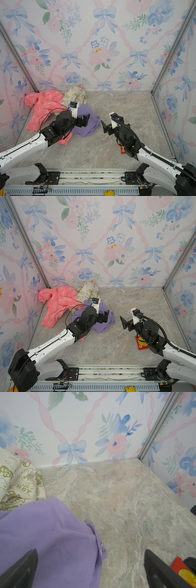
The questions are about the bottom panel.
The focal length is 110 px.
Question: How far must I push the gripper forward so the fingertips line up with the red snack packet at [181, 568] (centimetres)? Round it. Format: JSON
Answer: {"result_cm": 13}

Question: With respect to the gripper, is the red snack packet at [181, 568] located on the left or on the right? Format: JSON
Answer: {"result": "right"}

